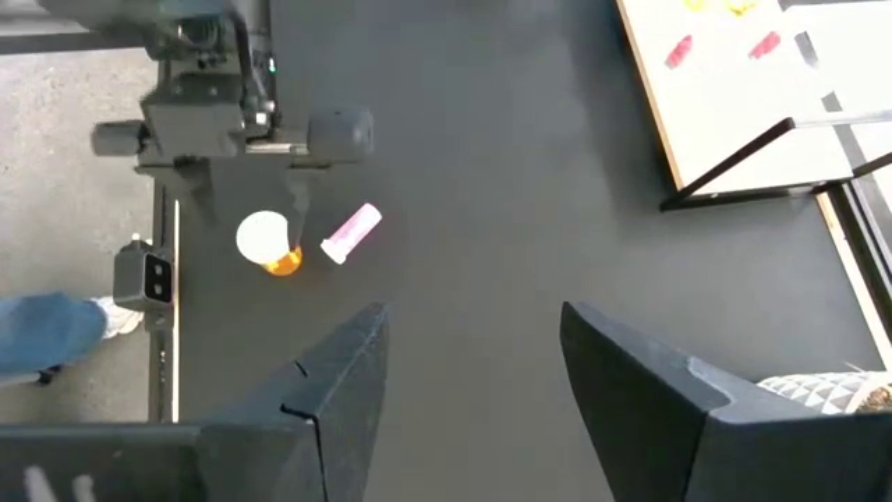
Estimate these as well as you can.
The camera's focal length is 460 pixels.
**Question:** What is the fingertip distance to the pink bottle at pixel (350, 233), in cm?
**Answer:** 35.0

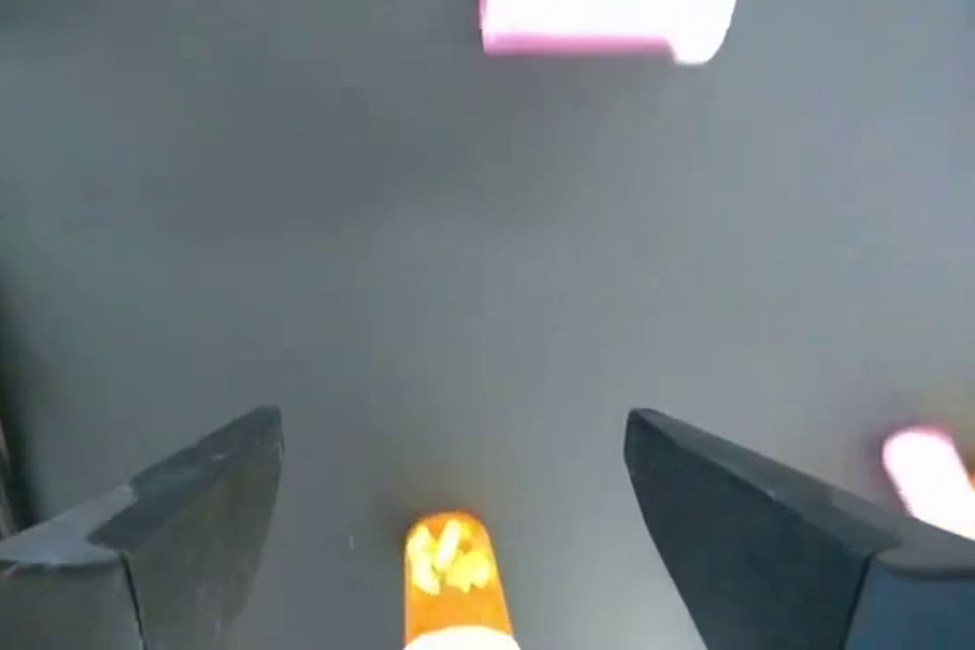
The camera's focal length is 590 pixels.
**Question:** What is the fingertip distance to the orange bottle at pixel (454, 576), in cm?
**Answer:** 14.4

